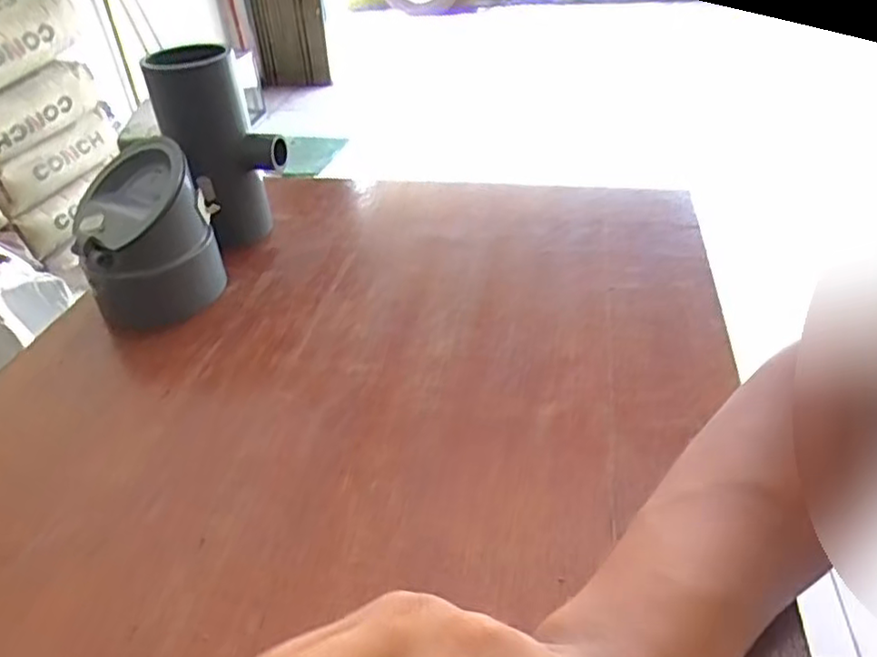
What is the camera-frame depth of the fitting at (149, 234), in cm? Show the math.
Opposite edges: (152, 138), (152, 330)
Physical size across the view ≈ 14.3 cm
Size in pixels = 330 − 138 = 192 px
Focal length ≈ 660 px
Depth = focal length × physical size ÷ size in pixels = 660 × 14.3 ÷ 192 = 49.2 cm
